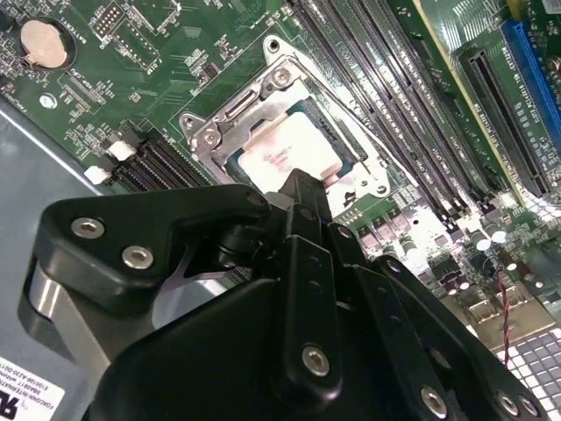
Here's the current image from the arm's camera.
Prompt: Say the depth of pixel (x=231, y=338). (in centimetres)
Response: Around 6.8 cm.

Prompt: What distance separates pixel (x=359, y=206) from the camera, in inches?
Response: Depth: 7.9 in.

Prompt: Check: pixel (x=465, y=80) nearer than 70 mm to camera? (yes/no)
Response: no

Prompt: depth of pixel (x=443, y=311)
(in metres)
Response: I'd estimate 0.104 m.

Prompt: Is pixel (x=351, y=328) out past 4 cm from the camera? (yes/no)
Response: yes

